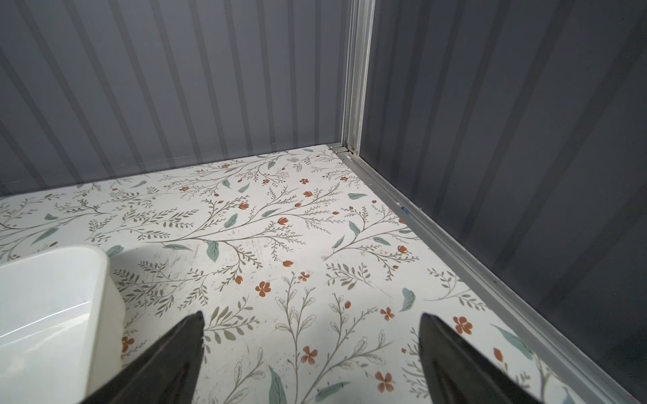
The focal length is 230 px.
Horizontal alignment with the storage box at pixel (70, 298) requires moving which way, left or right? left
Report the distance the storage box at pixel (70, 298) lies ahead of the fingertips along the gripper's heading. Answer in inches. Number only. 3.8
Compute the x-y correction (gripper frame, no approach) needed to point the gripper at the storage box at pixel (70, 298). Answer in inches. left: 9.7 / down: 3.8
